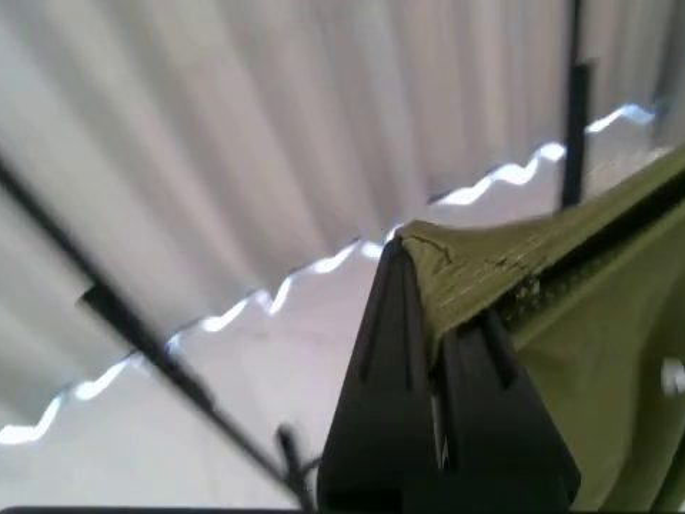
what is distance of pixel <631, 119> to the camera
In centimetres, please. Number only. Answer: 174
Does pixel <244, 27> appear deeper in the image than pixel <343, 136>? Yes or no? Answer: no
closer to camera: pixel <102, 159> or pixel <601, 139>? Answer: pixel <102, 159>
